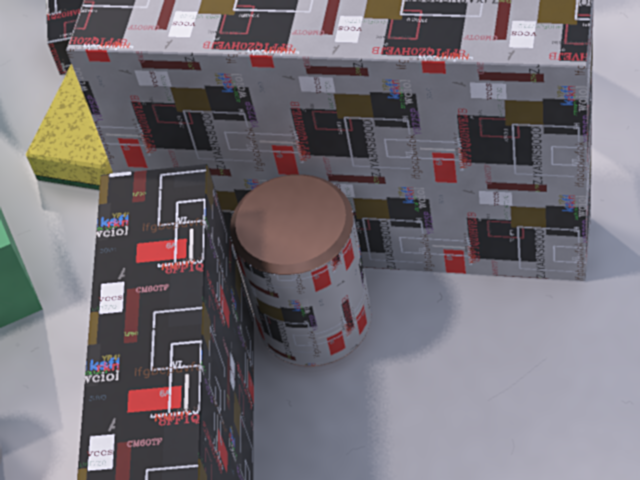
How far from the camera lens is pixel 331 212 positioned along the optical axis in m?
0.913

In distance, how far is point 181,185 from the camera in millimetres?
874

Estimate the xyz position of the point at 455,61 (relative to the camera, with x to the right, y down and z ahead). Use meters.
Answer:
(0.074, -0.098, 0.845)

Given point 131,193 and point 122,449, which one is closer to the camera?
point 122,449

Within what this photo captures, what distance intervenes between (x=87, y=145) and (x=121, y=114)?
15.4 centimetres

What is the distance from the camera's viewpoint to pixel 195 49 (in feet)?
2.876

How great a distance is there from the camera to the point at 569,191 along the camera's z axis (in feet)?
3.016

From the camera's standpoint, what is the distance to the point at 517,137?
887 millimetres

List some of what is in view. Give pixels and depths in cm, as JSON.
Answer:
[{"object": "box", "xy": [366, 115], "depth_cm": 89.4}]

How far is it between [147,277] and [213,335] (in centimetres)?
4.8

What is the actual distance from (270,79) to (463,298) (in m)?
0.211

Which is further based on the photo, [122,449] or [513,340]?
[513,340]

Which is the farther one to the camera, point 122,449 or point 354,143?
point 354,143

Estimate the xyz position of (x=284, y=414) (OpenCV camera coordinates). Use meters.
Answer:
(-0.022, 0.109, 0.963)

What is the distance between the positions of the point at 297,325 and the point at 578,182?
0.189 metres

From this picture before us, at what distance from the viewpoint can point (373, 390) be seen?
96.5 cm

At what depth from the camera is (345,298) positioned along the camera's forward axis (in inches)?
36.83

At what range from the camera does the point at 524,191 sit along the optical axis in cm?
92.6
